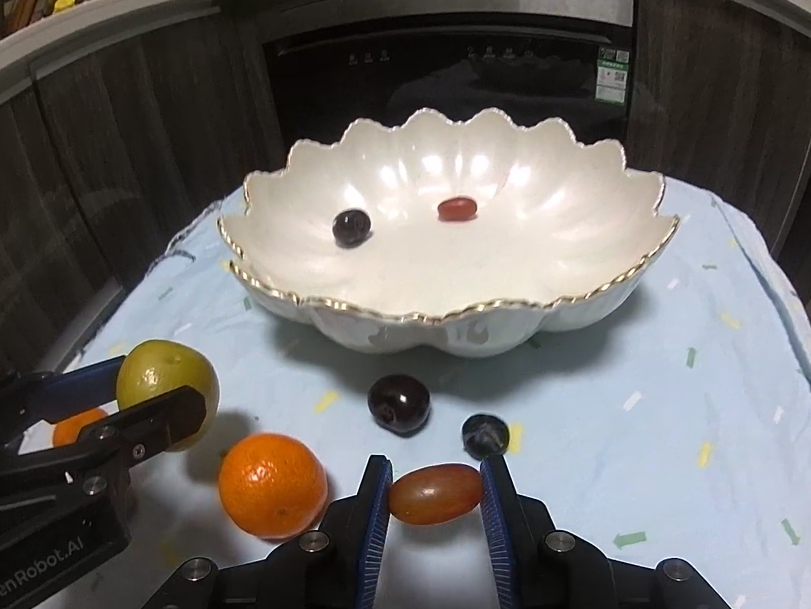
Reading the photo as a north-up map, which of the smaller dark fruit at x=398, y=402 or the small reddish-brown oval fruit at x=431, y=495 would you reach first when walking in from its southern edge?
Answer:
the small reddish-brown oval fruit
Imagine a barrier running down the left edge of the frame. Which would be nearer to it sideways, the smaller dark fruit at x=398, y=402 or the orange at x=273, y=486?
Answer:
the orange
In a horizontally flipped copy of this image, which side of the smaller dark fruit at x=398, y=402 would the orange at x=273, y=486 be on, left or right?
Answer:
right
